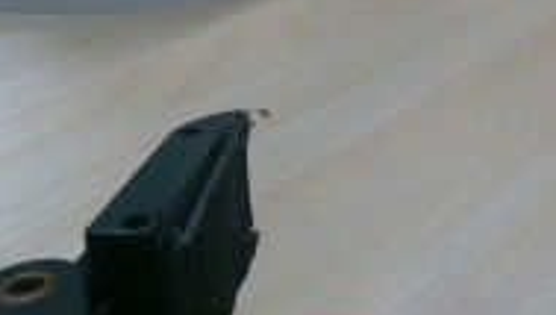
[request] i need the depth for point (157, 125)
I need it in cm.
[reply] 21.0
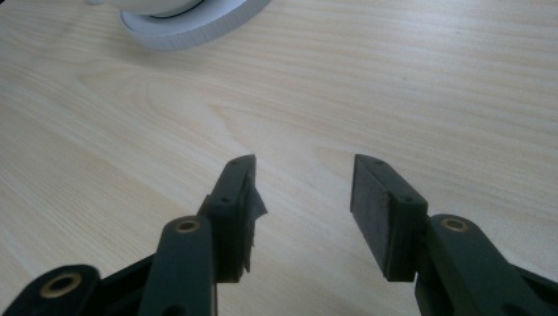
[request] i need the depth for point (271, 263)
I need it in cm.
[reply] 14.1
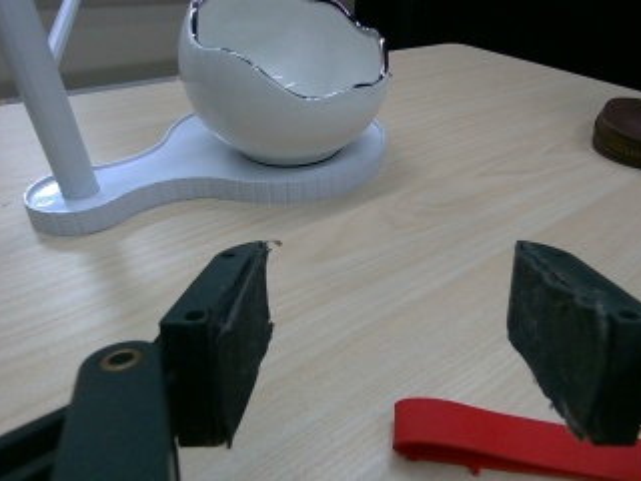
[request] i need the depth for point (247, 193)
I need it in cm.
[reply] 28.2
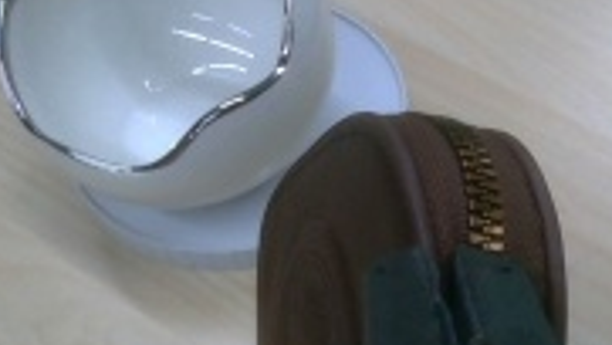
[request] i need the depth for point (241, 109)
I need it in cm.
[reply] 27.2
